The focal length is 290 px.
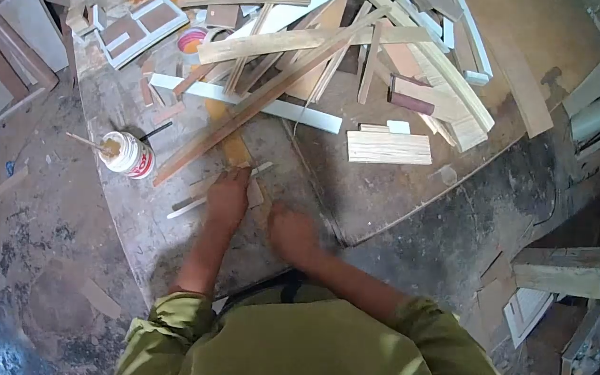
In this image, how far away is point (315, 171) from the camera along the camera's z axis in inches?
22.22

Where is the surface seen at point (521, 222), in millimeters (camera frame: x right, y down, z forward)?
(1628, 256, 1651)

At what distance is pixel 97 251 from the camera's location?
1.36 m

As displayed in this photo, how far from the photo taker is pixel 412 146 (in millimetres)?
583

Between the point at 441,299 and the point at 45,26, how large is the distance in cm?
306.7

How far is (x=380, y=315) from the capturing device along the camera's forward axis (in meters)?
0.35

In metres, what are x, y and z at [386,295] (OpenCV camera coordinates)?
(0.123, 0.147, 0.370)

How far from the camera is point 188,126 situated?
59.7 centimetres

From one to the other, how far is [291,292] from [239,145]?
0.32 meters

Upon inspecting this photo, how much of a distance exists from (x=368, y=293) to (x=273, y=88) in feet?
1.36

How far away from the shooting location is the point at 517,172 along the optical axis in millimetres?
1720

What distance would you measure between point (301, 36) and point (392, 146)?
28.8 cm

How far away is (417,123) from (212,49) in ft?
1.50

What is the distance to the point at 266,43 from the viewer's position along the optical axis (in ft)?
1.73

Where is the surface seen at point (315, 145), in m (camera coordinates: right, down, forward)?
(0.032, -0.082, 0.566)

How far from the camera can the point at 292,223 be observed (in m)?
0.49

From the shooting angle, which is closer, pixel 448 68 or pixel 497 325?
pixel 448 68

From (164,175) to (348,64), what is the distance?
468 mm

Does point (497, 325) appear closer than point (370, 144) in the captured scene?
No

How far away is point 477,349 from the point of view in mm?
237
